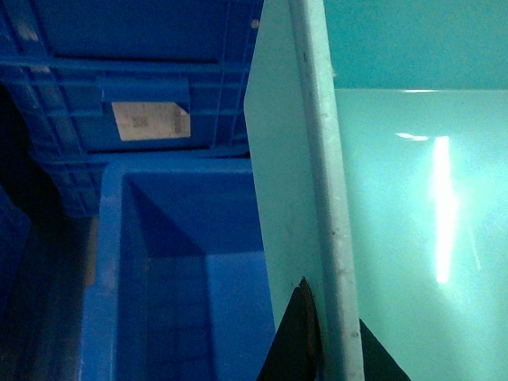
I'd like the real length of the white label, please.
9.3 cm
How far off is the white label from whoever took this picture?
48.2 cm
